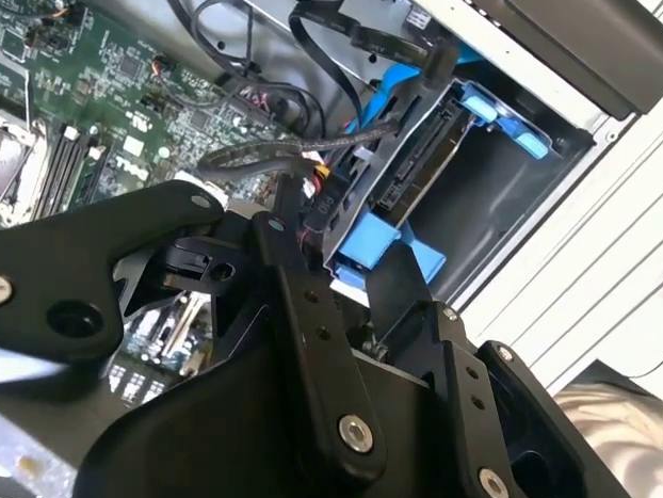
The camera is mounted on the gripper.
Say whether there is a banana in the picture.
No, there isn't.
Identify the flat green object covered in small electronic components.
It is a computer circuit board.
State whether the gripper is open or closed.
Open.
Do you think the spot at pixel x=286, y=53 or the spot at pixel x=391, y=340 is closer to the camera?
The nearer one is the spot at pixel x=391, y=340.
Distance of the spot at x=419, y=167 from the lens in centimeters?
20.8 centimeters or so.
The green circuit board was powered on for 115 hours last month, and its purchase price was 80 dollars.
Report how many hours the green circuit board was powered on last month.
The green circuit board was powered on for 115 hours last month.
